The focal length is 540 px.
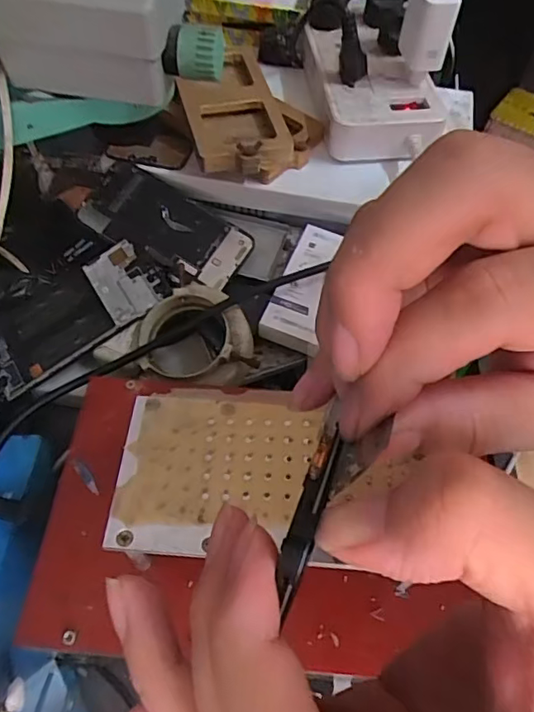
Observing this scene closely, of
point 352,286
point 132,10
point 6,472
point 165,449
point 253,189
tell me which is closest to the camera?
point 352,286

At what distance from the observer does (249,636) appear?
11.1 centimetres

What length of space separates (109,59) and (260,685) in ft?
1.19

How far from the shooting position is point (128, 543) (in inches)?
9.97

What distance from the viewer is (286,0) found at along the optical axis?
60.8cm

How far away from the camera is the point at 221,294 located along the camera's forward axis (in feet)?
1.39

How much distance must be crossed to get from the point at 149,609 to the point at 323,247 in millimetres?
352

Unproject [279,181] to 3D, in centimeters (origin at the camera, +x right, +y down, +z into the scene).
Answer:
(1.1, -15.3, 47.5)

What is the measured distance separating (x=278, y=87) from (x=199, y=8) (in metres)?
0.15

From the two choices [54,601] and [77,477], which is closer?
[54,601]

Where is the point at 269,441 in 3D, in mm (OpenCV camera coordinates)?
(2, 44, 282)

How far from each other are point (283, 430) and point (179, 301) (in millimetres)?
173

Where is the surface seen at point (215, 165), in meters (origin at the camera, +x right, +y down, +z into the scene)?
(-0.043, -0.158, 0.448)

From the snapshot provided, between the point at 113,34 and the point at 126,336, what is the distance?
201 millimetres

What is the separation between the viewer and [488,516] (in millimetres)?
99

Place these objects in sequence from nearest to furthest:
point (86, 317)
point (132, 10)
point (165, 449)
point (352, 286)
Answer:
1. point (352, 286)
2. point (165, 449)
3. point (132, 10)
4. point (86, 317)

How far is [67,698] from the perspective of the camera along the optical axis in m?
0.32

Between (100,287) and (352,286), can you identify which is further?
(100,287)

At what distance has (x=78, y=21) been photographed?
0.33 m

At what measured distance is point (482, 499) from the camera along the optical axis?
0.10 m

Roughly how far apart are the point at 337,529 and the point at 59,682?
28.9cm

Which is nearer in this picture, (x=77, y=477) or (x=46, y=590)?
(x=46, y=590)

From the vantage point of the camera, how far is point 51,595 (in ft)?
0.94
